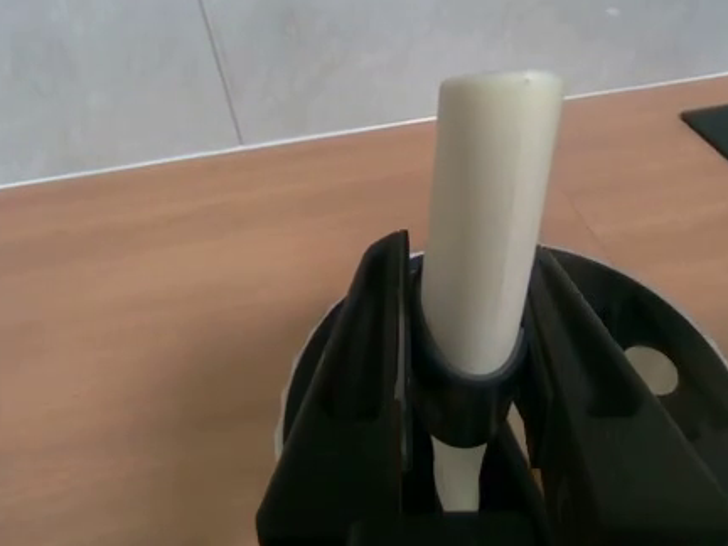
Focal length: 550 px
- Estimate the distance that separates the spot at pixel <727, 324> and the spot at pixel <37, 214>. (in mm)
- Around 625mm, point to point.
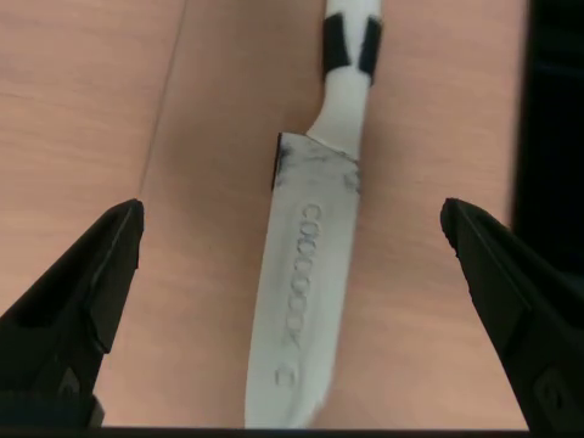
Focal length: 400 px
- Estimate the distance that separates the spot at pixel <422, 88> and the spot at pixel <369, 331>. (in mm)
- Around 144mm, point to point.
